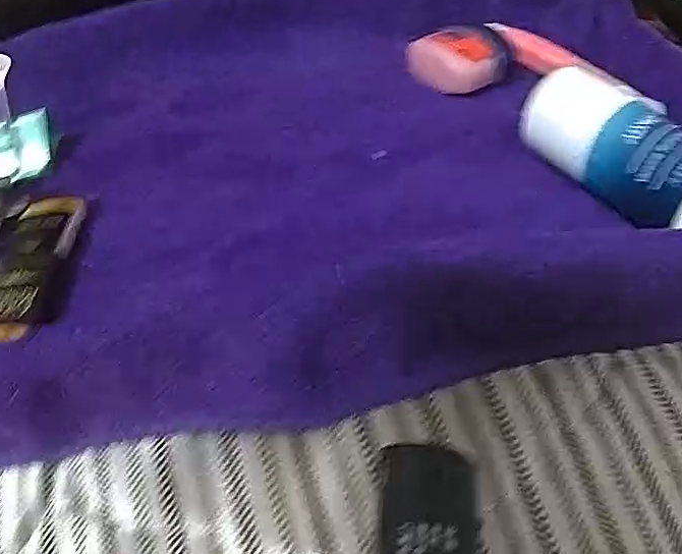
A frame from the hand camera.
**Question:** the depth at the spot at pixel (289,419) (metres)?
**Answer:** 0.140 metres.

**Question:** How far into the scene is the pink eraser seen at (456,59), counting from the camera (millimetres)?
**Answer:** 236 millimetres.

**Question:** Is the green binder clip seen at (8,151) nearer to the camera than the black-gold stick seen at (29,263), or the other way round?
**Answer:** The black-gold stick.

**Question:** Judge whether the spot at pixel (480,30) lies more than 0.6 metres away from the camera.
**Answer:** No.

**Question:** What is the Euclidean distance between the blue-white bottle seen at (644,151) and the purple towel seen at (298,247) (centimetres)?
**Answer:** 10.7 centimetres.

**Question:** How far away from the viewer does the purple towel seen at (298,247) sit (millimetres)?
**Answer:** 182 millimetres.

